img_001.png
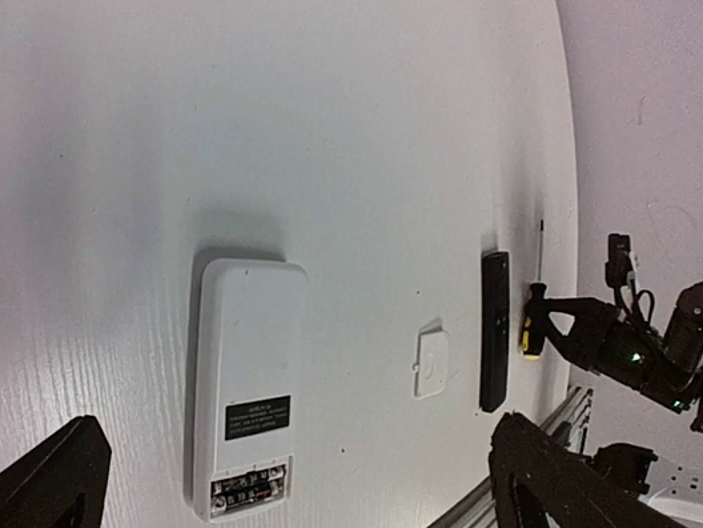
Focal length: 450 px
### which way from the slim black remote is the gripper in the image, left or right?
Left.

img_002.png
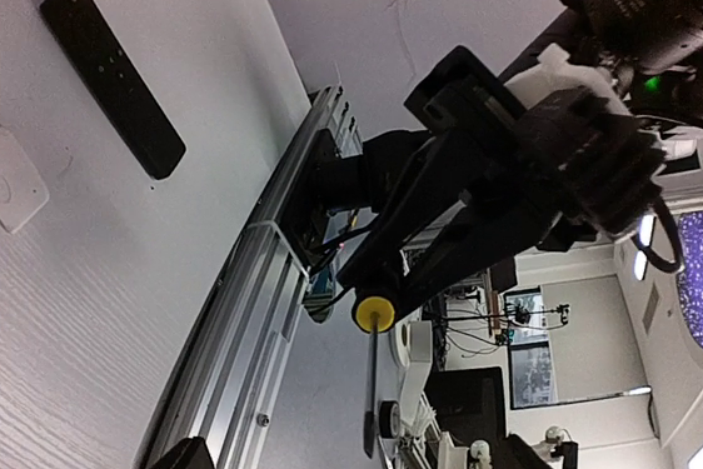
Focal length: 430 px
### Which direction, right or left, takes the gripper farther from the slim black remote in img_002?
Right.

